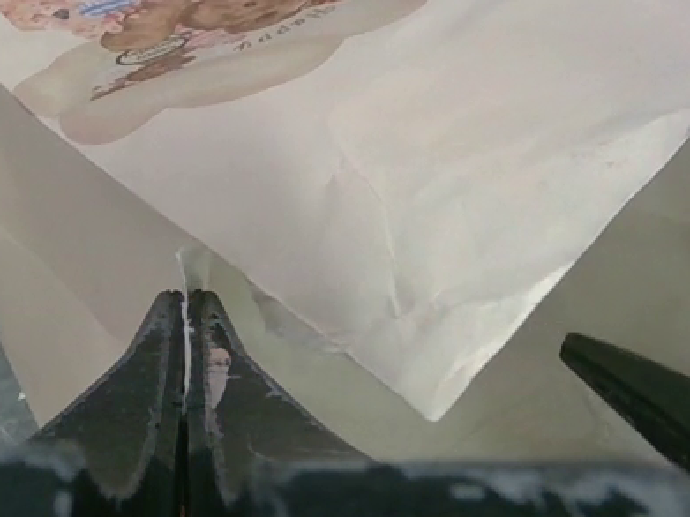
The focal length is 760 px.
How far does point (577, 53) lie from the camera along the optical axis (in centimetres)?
13.0

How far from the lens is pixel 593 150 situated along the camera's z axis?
115mm

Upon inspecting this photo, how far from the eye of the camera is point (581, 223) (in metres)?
0.111

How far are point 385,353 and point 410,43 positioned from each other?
59 mm

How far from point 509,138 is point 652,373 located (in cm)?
9.8

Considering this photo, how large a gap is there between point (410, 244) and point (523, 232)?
0.015 meters

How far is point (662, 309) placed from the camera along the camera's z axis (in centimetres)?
24.6

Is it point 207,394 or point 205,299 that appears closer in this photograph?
point 207,394

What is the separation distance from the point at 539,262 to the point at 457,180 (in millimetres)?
16

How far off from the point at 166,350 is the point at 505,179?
55 millimetres

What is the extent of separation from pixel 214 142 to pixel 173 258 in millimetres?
23

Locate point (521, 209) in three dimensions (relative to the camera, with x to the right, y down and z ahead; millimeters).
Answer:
(24, -7, 113)

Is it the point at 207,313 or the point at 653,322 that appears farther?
the point at 653,322

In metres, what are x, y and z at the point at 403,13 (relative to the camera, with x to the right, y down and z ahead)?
(0.010, -0.046, 0.146)

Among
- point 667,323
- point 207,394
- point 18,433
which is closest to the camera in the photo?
point 207,394

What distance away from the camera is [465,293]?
11.0cm

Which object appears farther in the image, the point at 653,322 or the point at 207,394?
the point at 653,322

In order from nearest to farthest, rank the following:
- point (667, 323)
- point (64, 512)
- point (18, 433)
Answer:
point (64, 512)
point (667, 323)
point (18, 433)

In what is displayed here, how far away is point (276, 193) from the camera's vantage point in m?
0.122

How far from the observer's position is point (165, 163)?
0.133 meters

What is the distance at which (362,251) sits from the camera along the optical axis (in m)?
0.113

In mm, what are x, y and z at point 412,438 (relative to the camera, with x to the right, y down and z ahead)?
(19, 54, 241)

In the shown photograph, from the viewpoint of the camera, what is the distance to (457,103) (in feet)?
0.412
